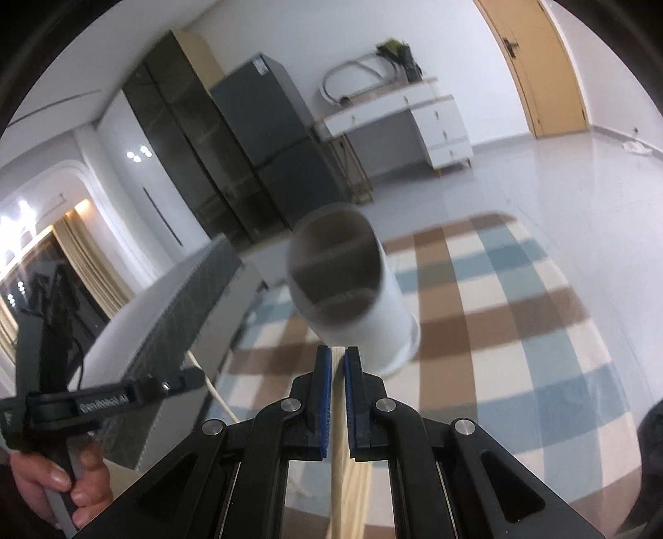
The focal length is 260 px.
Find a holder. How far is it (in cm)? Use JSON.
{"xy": [361, 299], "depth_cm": 24.4}
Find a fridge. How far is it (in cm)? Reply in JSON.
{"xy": [269, 145], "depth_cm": 152.8}
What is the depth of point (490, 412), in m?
0.195
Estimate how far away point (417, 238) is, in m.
0.493
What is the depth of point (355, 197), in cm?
203.1
